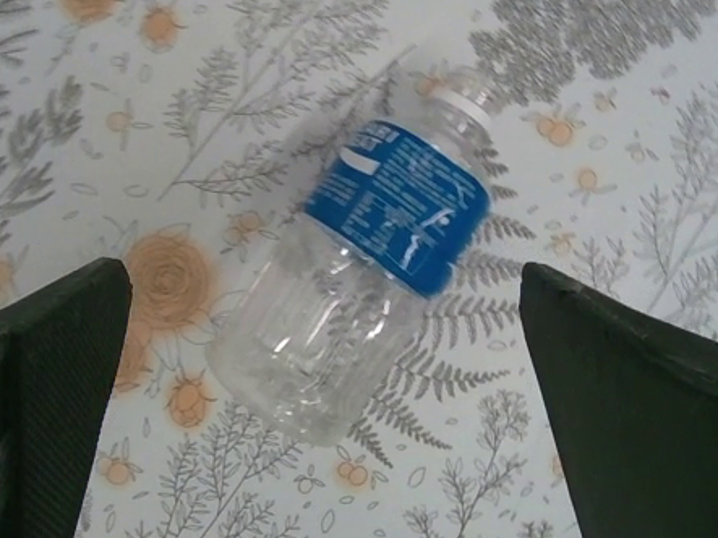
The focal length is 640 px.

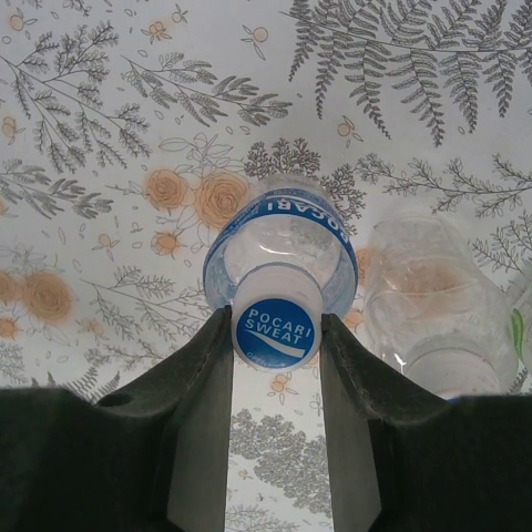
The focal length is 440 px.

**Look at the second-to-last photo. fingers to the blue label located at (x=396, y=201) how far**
~89 mm

